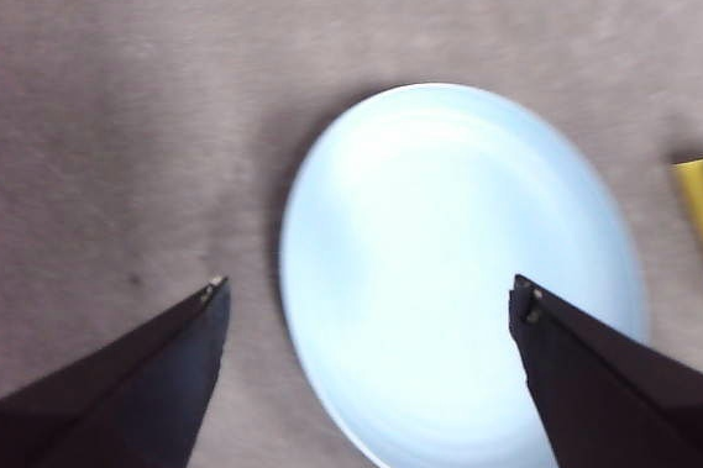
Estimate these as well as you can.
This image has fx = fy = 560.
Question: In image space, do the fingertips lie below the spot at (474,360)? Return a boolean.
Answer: False

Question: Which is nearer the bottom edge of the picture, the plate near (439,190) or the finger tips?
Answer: The finger tips

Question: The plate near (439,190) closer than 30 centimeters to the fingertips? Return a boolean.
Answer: True

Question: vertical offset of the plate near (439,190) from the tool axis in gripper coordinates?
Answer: Down by 4.3 centimeters

